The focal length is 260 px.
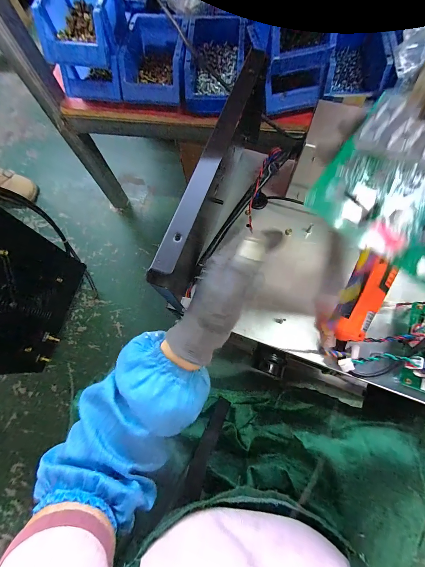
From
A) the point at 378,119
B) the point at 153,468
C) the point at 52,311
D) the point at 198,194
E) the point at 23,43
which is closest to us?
the point at 378,119

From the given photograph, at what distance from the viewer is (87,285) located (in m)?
0.780

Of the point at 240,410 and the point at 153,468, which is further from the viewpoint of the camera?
the point at 240,410

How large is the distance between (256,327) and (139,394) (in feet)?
0.589

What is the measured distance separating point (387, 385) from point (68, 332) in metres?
0.753

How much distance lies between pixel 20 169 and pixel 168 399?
1.033 meters

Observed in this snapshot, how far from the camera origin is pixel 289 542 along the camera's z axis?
0.229 m

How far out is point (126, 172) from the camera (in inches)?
35.77

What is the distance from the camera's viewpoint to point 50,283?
603mm

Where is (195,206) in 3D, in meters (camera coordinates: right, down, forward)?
(-0.015, -0.068, 0.230)

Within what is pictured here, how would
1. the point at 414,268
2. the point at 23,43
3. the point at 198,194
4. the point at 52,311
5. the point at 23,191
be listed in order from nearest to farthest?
the point at 414,268
the point at 198,194
the point at 23,43
the point at 52,311
the point at 23,191

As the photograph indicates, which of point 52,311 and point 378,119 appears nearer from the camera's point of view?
point 378,119

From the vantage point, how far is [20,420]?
696 millimetres

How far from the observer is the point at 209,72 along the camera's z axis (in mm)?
497

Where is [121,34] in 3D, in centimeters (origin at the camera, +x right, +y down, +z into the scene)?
(-15.8, -43.2, 45.2)

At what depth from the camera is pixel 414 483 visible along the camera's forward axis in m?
0.304

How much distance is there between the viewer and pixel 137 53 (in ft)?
1.601

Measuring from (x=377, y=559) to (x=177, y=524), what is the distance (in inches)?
9.91

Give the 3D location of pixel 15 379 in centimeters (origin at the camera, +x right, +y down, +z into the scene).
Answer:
(-54.6, 26.7, 72.4)

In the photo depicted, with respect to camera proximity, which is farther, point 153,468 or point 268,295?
point 268,295

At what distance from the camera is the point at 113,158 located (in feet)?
2.793

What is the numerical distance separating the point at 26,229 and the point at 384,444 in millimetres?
665

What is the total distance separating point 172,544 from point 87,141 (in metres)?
0.740
